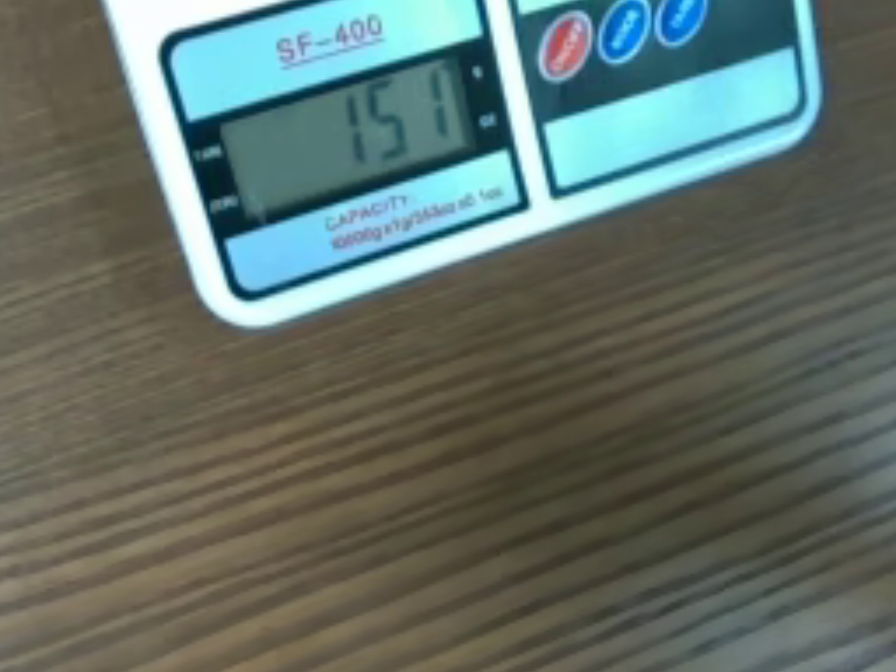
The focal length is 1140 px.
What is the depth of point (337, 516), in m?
0.26
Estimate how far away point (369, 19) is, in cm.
22.8
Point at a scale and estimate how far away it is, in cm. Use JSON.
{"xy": [470, 36], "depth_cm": 23.6}
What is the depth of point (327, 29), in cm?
22.6
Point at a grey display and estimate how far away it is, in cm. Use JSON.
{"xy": [376, 127], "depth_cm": 23.4}
